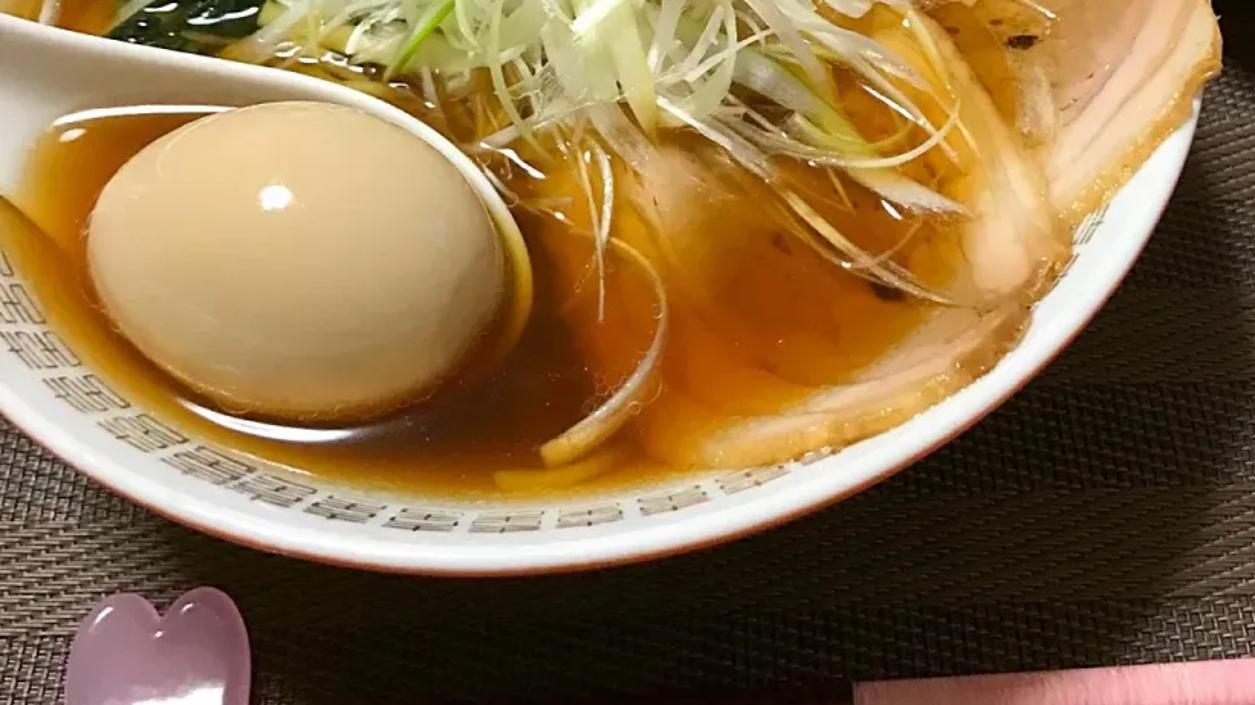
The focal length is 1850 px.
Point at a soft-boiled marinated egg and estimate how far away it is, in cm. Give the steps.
Location: (295, 262)
Endpoints: (87, 234), (503, 286)
Size in the image = sqrt((503 - 87)**2 + (286 - 234)**2) = 419 px
Actual size ~ 5.7 cm
Distance = focal length * actual size / size in the image = 1850 * 5.7 / 419 = 25.2 cm
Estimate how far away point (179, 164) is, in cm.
25.5
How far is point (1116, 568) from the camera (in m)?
0.259
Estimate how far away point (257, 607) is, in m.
0.252
